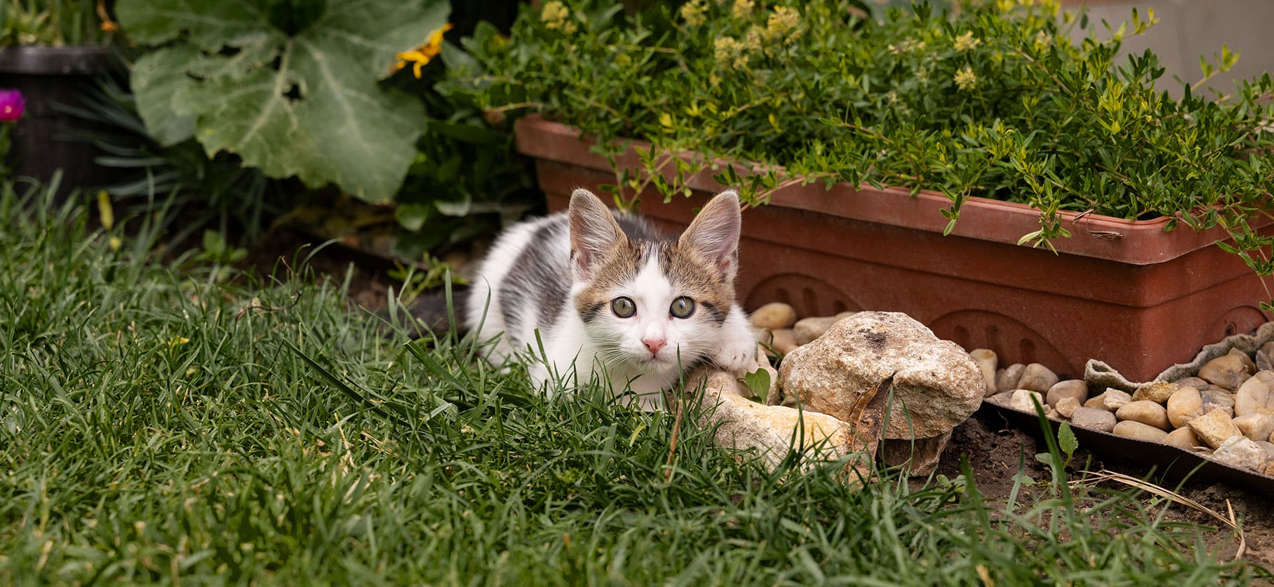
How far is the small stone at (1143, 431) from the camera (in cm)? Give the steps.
Endpoints: (1113, 427), (1166, 435)
Actual size ≈ 13.5 cm
Size in pixels = √((1166 − 1113)² + (435 − 427)²) = 54 px
Focal length ≈ 1010 px
Depth = focal length × actual size / size in pixels = 1010 × 13.5 / 54 = 252.5 cm
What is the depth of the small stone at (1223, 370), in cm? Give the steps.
Endpoints: (1212, 384), (1245, 354)
Actual size ≈ 12.0 cm
Size in pixels = √((1245 − 1212)² + (384 − 354)²) = 45 px
Depth = focal length × actual size / size in pixels = 1010 × 12.0 / 45 = 269.3 cm
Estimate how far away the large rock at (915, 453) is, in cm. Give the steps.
Endpoints: (879, 448), (950, 439)
Actual size ≈ 18.1 cm
Size in pixels = √((950 − 879)² + (448 − 439)²) = 72 px
Depth = focal length × actual size / size in pixels = 1010 × 18.1 / 72 = 253.9 cm
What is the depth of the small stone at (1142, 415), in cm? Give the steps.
Endpoints: (1115, 413), (1170, 425)
Actual size ≈ 14.6 cm
Size in pixels = √((1170 − 1115)² + (425 − 413)²) = 56 px
Depth = focal length × actual size / size in pixels = 1010 × 14.6 / 56 = 263.3 cm
